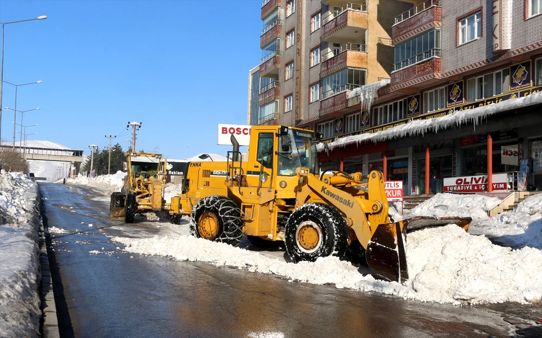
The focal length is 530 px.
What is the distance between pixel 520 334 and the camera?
6.18 metres

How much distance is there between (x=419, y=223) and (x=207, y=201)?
5561 millimetres

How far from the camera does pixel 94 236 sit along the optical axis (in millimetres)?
15938

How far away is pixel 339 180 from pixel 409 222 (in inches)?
96.3

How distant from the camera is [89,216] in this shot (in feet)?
78.1

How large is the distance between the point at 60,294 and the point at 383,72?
100ft

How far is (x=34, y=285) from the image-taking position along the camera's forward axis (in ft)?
22.5

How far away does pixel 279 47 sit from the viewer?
1809 inches

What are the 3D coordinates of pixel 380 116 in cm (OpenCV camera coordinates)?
(700, -339, 3375)

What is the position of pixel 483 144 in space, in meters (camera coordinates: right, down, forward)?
(10.70, -1.23, 26.50)

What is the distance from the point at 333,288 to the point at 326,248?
1312 millimetres

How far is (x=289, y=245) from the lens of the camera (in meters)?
10.6

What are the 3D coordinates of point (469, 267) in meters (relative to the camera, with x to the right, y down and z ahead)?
(3.09, 1.53, 8.18)

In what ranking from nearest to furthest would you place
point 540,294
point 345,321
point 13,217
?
point 345,321 < point 540,294 < point 13,217

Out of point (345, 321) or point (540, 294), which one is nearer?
point (345, 321)

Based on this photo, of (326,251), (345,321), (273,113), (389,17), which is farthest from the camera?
(273,113)

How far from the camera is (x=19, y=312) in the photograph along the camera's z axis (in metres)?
5.32

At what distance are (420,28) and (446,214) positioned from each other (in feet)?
37.9

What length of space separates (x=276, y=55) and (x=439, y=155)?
2042cm

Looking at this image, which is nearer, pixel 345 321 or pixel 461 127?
pixel 345 321

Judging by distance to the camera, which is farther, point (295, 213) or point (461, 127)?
point (461, 127)

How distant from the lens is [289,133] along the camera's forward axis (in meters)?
12.3

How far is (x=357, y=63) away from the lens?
3425cm
